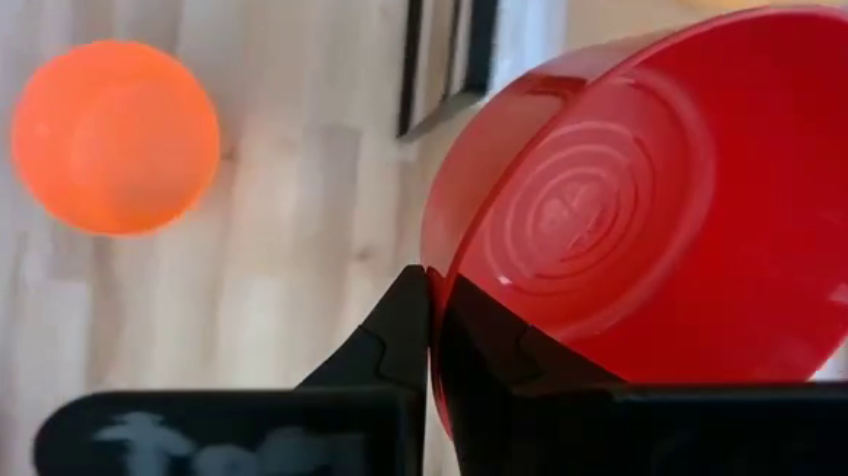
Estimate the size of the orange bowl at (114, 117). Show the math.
Actual span ≈ 12.0 cm
Edges: (115, 41), (115, 234)
Span in the image = 234 − 41 = 193 px
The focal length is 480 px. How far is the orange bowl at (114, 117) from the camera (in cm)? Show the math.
Depth = focal length × actual span / span in the image = 480 × 12.0 / 193 = 29.8 cm
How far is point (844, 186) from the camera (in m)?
0.124
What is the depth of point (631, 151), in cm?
13.7
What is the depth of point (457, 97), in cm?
18.7
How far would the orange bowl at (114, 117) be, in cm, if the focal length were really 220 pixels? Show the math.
Depth = focal length × actual span / span in the image = 220 × 12.0 / 193 = 13.7 cm
